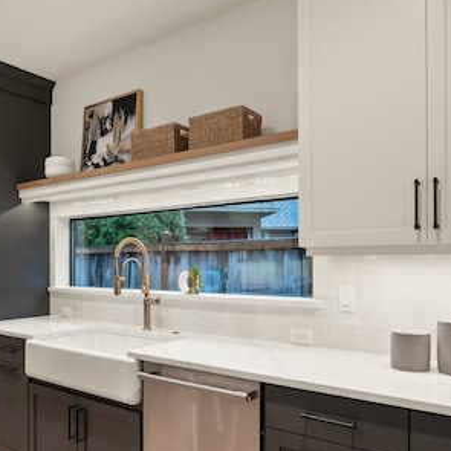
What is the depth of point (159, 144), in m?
2.584
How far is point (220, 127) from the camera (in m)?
2.299
